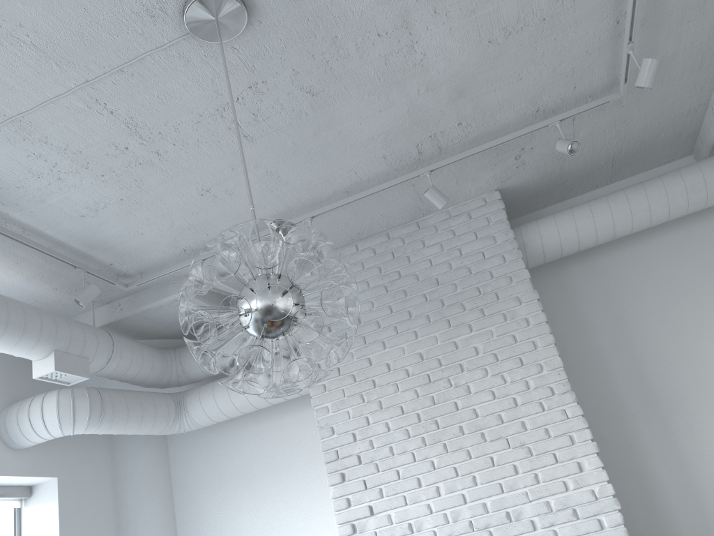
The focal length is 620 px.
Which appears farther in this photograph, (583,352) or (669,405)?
(583,352)

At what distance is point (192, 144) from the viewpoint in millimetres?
3118

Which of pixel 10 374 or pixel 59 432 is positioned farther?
pixel 10 374

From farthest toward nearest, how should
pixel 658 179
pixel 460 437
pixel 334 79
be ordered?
pixel 658 179 → pixel 460 437 → pixel 334 79

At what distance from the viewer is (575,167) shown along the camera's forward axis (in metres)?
4.29

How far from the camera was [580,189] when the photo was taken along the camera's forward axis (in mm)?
4618

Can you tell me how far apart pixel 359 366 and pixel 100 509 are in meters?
2.28

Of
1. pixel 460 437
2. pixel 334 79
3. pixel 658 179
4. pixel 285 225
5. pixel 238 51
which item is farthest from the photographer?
pixel 658 179

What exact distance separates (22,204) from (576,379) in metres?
3.61

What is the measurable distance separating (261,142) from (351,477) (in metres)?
2.18

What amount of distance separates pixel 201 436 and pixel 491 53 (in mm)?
3719

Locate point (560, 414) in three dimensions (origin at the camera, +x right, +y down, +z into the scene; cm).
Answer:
(121, 87, 369)

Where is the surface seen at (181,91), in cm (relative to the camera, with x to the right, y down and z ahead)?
(-79, -79, 277)

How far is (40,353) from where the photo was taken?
12.2 ft

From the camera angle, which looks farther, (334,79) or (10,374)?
(10,374)

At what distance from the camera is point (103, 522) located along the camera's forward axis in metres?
4.60

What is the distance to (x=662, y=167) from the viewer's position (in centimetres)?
458

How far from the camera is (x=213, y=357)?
1.79m

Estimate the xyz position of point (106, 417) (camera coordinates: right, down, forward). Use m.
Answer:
(-1.68, 1.00, 4.14)

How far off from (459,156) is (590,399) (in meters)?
1.92

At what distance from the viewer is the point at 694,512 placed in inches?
150

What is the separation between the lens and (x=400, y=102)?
321 centimetres

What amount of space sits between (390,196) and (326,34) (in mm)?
1522
